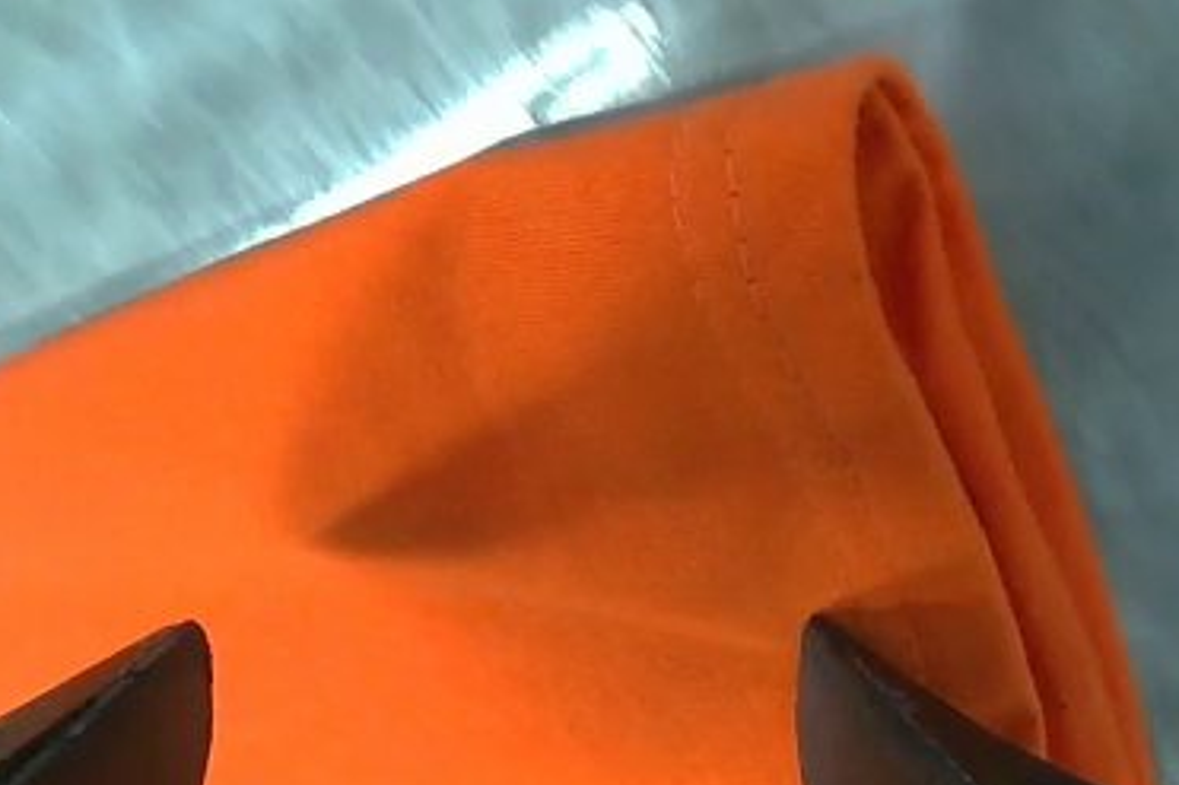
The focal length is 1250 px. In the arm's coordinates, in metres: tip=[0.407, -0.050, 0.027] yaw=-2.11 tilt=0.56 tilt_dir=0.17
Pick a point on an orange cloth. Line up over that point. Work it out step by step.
Orange cloth: at (500, 465)
Spot straight below the gripper: (533, 611)
Offset right in the image ≈ -0.003 m
Offset up in the image ≈ 0.022 m
Image right, in the arm's axes = (cos(yaw), sin(yaw)) = (cos(-2.11), sin(-2.11)) = (-0.513, -0.858)
Image up, in the arm's axes = (-sin(yaw), cos(yaw)) = (0.858, -0.513)
Move = offset right × image right + offset up × image up = -0.003 × (-0.513, -0.858) + 0.022 × (0.858, -0.513) = (0.020, -0.009) m
Target = tip + move = (0.407, -0.050) + (0.020, -0.009) = (0.427, -0.059) m
Length of the move = √(0.020² + (-0.009)²) = 0.022 m
Already lined up (within 0.02 m)? 0.022 ≥ 0.02, so no
